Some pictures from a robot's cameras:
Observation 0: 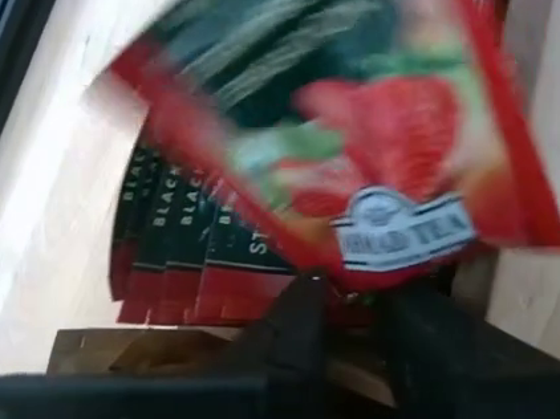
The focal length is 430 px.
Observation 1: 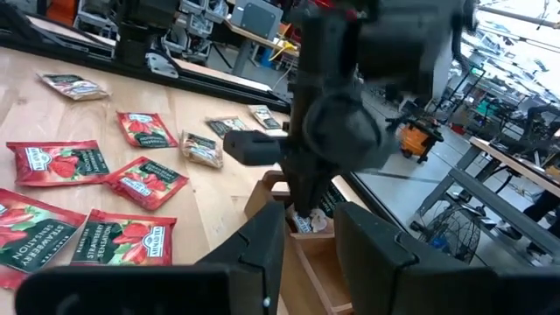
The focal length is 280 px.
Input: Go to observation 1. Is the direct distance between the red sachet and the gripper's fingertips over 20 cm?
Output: yes
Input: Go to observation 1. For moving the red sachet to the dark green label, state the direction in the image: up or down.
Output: down
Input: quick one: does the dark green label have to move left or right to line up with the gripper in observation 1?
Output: right
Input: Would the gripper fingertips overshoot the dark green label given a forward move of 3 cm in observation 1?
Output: no
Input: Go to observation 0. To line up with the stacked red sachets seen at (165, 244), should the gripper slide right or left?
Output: left
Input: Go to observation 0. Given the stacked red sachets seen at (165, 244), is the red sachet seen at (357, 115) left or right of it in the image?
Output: right
